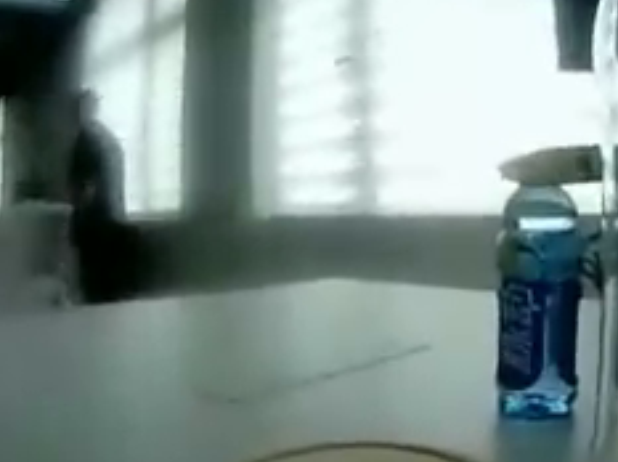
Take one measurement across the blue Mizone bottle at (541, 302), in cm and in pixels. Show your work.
Real span ~ 6.7 cm
Opposite edges: (499, 302), (579, 302)
Span in pixels = 579 - 499 = 80 px
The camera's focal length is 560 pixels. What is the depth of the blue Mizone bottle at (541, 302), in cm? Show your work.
Depth = focal length * real span / span in pixels = 560 * 6.7 / 80 = 46.9 cm
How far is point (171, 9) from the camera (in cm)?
314.0
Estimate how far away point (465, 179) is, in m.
1.817
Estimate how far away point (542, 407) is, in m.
0.441
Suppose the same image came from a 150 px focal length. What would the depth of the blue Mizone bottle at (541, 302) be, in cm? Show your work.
Depth = focal length * real span / span in pixels = 150 * 6.7 / 80 = 12.6 cm
